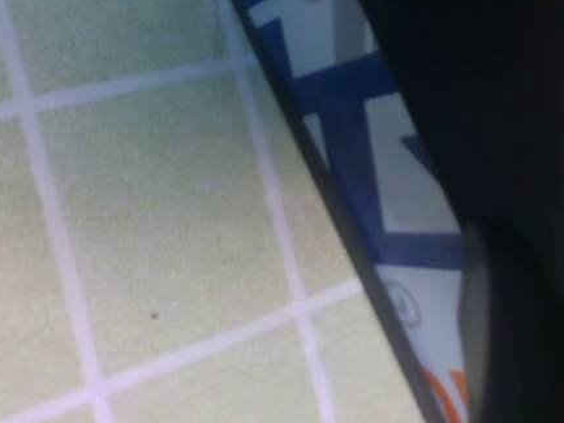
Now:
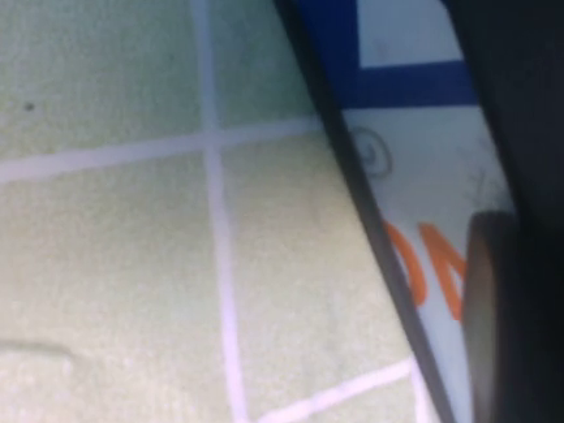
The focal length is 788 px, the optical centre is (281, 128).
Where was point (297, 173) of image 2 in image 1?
[377, 321]
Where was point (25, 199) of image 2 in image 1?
[161, 391]
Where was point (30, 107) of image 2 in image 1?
[155, 316]
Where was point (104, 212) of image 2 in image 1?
[224, 388]
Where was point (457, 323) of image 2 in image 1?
out of view
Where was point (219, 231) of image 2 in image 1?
[319, 384]
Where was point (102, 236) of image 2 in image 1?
[224, 408]
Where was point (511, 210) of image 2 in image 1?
moved
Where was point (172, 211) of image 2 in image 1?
[278, 376]
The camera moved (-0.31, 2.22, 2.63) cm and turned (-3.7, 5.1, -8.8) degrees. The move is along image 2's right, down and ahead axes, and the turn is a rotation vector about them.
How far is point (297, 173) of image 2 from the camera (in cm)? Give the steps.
Match in image 1: (377, 321)
Lens distortion: small
Without the rotation = (377, 321) rotated by (3.7, -5.1, 8.8) degrees = (280, 274)
Parallax in y = 274 - 173 = 101 px
Pixels from centre = 274 - 128 = 146 px
Depth = (focal length * move down - pixels from centre * move ahead) / parallax = (788 * 2.22 - 146 * 2.63) / 101 = (1749.36 - 383.98) / 101 = 1365.38 / 101 = 13.5 cm
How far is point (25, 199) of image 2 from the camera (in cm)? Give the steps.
Match in image 1: (161, 391)
Lens distortion: small
Without the rotation = (161, 391) rotated by (3.7, -5.1, 8.8) degrees = (56, 314)
Parallax in y = 314 - 199 = 115 px
Pixels from centre = 314 - 128 = 186 px
Depth = (focal length * move down - pixels from centre * move ahead) / parallax = (788 * 2.22 - 186 * 2.63) / 115 = (1749.36 - 489.18) / 115 = 1260.18 / 115 = 11.0 cm
